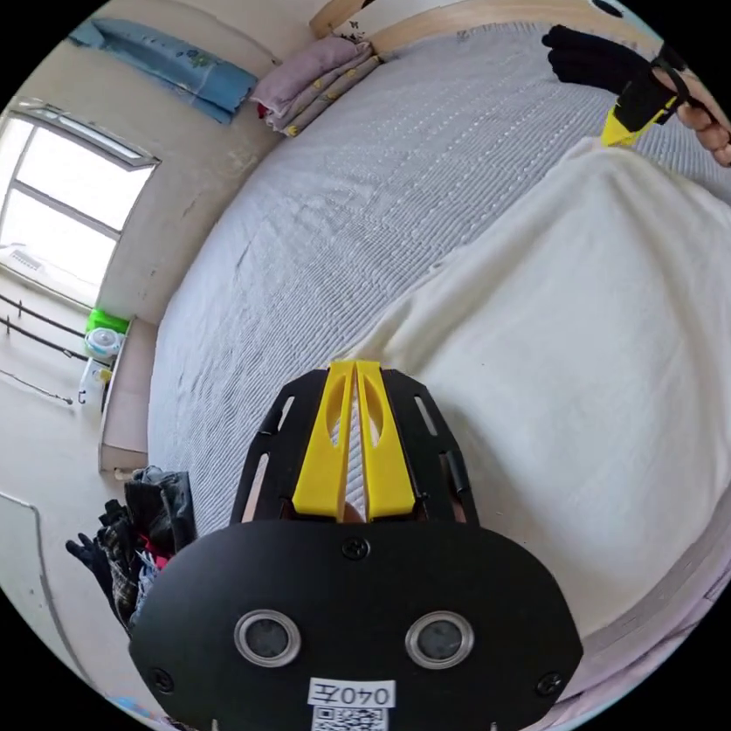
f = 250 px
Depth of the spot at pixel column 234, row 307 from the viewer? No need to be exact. Approximately 53 centimeters
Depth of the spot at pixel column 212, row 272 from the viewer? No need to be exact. Approximately 82 centimeters
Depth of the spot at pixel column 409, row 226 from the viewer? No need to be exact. Approximately 28 centimeters
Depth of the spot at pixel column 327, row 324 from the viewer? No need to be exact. Approximately 31 centimeters
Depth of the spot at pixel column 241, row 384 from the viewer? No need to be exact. Approximately 41 centimeters
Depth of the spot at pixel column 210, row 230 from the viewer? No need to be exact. Approximately 134 centimeters
